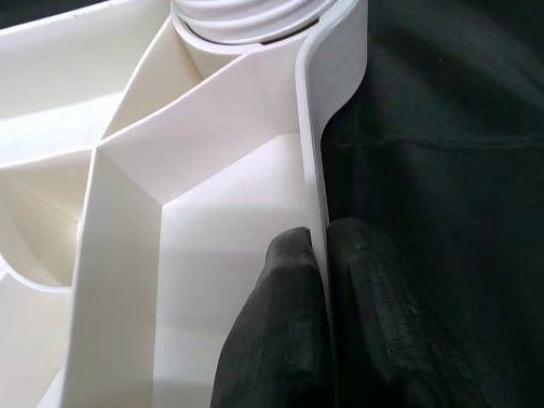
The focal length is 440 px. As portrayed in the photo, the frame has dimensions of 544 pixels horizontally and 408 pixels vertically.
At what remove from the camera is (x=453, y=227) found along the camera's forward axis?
113mm

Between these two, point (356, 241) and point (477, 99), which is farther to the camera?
point (477, 99)

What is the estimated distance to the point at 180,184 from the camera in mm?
149

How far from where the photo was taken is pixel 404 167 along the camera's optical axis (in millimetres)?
124

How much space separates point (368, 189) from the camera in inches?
4.94

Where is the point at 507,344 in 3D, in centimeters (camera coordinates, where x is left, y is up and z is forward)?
(-5.3, -3.2, 9.6)

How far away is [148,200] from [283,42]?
0.069 meters

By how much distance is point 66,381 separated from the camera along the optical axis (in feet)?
0.328

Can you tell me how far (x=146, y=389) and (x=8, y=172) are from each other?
79mm

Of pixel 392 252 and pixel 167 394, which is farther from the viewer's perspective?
pixel 167 394

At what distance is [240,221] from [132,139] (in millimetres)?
40

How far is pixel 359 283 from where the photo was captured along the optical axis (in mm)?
67

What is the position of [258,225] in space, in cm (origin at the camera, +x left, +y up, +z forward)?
(0.4, -0.6, 13.5)

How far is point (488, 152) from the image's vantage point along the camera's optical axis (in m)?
0.122

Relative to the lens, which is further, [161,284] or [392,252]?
[161,284]

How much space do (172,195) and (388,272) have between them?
10.0cm

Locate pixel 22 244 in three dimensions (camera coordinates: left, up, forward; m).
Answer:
(0.075, -0.012, 0.134)

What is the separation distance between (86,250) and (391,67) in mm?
108

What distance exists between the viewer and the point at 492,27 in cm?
14.4

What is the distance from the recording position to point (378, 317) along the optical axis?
0.060 metres
